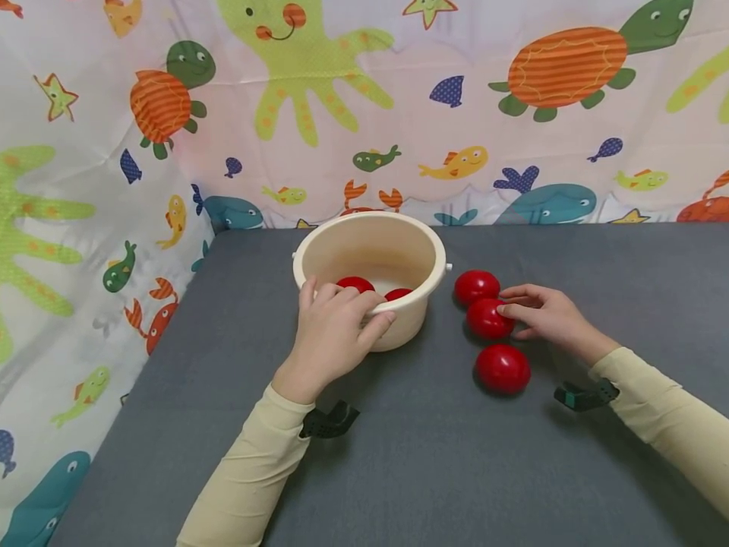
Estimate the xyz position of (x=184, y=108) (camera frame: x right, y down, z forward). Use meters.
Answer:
(-0.293, -0.299, 0.603)

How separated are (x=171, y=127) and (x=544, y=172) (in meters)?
0.639

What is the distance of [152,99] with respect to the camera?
0.564 meters

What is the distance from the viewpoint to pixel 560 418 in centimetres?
45.1

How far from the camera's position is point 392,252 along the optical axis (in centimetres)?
59.2

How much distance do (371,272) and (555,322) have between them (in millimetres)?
274

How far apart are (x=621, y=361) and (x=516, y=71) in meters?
0.433

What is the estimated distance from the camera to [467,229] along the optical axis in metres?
0.720

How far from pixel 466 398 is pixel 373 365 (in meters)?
0.134

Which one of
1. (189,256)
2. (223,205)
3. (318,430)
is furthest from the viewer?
(223,205)

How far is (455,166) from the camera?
628mm

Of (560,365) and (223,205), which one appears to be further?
(223,205)

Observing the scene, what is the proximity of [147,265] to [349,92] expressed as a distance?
42.7 centimetres

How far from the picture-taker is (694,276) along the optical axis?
0.587 metres

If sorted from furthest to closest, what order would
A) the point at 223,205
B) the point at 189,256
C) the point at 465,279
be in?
the point at 223,205 > the point at 189,256 > the point at 465,279

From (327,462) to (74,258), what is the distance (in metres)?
0.413

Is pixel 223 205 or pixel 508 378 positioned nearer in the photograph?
pixel 508 378

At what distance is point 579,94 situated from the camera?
524mm

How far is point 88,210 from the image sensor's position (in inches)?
18.01

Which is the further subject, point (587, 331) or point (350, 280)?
point (350, 280)

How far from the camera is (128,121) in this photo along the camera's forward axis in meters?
0.512

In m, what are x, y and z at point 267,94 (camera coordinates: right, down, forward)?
(-0.149, -0.306, 0.569)

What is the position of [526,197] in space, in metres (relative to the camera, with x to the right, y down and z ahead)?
(0.292, -0.152, 0.664)
